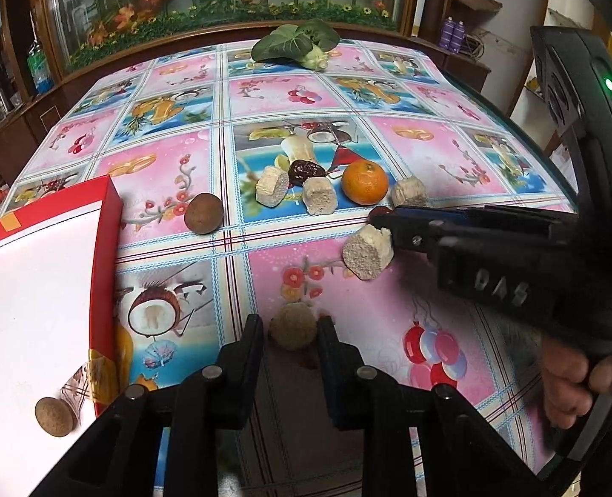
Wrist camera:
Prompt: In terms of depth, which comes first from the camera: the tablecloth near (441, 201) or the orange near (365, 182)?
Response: orange

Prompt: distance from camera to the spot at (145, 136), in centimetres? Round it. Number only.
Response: 22

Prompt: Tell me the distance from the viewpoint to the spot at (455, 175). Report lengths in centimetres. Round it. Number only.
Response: 22

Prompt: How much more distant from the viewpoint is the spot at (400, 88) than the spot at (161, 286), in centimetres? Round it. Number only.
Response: 21

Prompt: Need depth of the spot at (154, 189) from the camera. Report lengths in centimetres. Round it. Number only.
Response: 18

